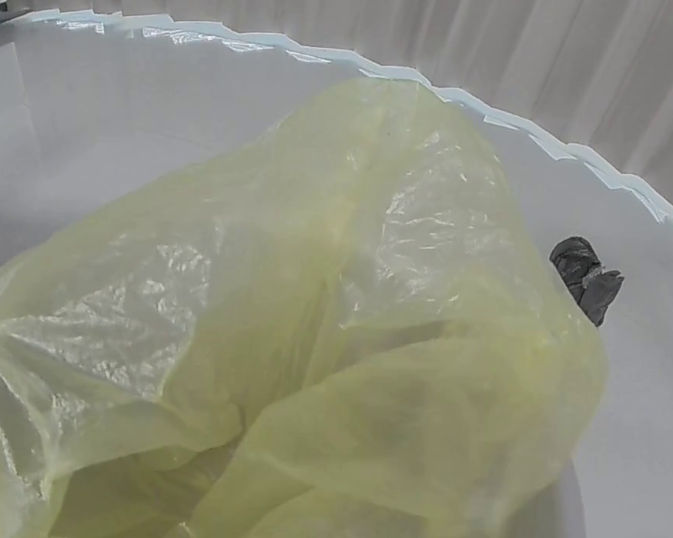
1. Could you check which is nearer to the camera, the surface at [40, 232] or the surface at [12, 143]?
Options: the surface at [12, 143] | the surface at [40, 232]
the surface at [40, 232]
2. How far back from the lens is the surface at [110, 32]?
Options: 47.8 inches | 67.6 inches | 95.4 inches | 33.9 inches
47.8 inches
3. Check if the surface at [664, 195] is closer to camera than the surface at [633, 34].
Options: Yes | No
No
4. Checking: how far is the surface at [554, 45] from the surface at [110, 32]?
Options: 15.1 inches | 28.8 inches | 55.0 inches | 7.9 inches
55.0 inches
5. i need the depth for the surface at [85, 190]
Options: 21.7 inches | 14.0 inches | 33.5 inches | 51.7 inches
21.7 inches
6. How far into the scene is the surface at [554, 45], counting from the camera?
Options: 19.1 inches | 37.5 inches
37.5 inches
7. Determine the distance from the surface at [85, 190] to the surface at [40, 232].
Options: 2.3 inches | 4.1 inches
4.1 inches
